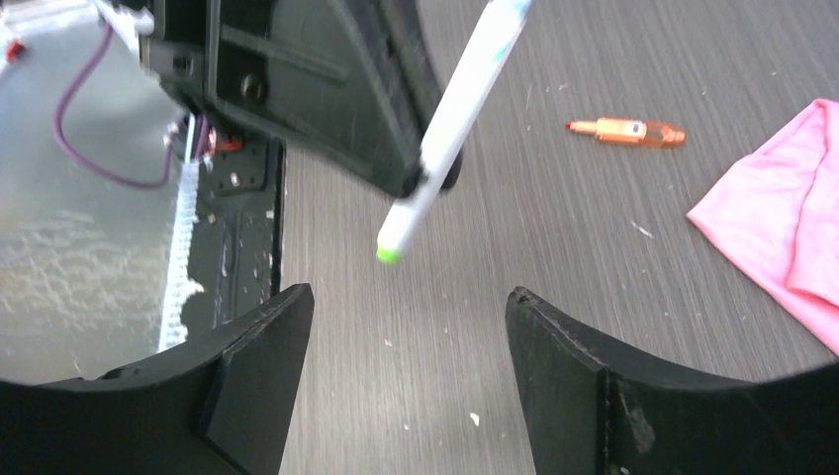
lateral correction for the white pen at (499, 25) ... right
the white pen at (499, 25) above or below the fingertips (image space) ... above
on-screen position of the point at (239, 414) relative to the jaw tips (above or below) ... below
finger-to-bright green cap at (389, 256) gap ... 1 inch
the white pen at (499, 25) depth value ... 3 inches
